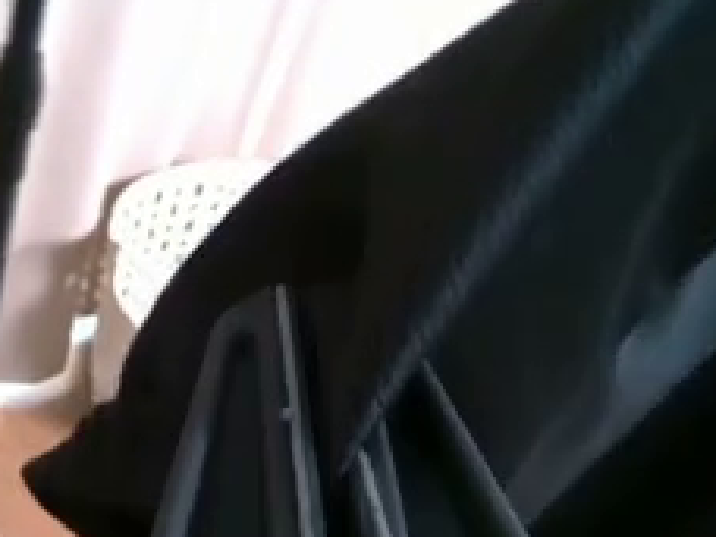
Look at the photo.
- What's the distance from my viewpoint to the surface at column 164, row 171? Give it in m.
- 1.35 m
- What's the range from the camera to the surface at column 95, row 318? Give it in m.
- 1.39 m
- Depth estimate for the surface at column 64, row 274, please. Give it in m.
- 1.26 m
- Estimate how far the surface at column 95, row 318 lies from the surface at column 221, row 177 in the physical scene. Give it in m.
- 0.27 m
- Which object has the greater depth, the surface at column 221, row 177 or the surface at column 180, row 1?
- The surface at column 221, row 177
